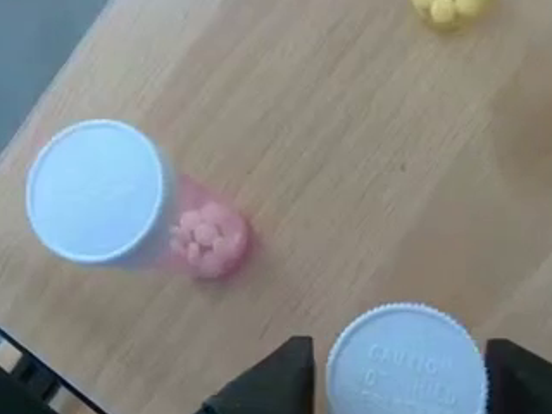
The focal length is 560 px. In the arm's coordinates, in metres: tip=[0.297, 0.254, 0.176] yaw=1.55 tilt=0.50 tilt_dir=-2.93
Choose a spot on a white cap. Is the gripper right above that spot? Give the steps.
White cap: pixel (407, 366)
Spot straight below the gripper: (410, 366)
Offset right in the picture ≈ 0.000 m
Offset up in the picture ≈ 0.001 m
Picture right, in the arm's axes = (cos(yaw), sin(yaw)) = (cos(1.55), sin(1.55)) = (0.021, 1.000)
Picture up, in the arm's axes = (-sin(yaw), cos(yaw)) = (-1.000, 0.021)
Move = offset right × picture right + offset up × picture up = 0.000 × (0.021, 1.000) + 0.001 × (-1.000, 0.021) = (-0.001, 0.000) m
Goal = tip + move = (0.297, 0.254) + (-0.001, 0.000) = (0.296, 0.254) m
Distance to move = √((-0.001)² + 0.000²) = 0.001 m
Lined up (within 0.02 m)? 0.001 < 0.02, so yes
